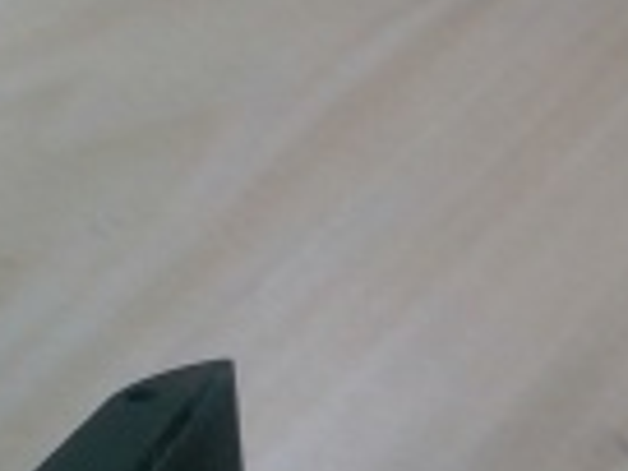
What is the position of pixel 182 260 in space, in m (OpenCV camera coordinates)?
(-0.020, 0.004, 0.161)

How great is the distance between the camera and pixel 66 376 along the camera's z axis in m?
0.148

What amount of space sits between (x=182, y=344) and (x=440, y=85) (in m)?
0.071

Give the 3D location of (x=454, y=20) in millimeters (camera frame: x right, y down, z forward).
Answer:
(28, -42, 200)

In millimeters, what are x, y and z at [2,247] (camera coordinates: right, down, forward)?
(-46, 2, 161)

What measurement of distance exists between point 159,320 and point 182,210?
0.83 inches

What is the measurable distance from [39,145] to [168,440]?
0.098m

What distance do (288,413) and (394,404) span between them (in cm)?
1.6

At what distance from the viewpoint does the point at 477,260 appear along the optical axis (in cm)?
16.6

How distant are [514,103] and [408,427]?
2.81 inches

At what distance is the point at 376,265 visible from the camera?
0.164 m

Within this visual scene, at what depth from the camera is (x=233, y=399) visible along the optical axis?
0.098 m

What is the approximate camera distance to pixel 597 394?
0.152 m

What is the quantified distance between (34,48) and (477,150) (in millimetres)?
77

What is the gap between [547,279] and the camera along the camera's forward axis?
164 mm

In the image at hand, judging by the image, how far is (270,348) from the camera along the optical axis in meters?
0.153

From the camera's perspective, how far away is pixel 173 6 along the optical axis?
19.5cm

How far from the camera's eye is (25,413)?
0.474 ft
